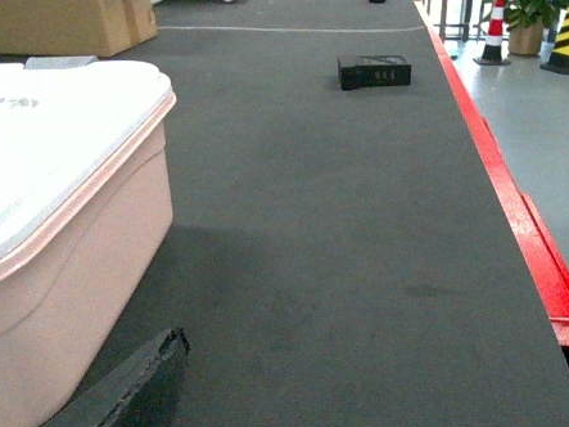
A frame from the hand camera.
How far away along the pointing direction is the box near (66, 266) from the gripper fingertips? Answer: 17.7 centimetres.
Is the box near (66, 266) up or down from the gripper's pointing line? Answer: Down.
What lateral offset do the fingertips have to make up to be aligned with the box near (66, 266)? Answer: Left by 18.1 centimetres.
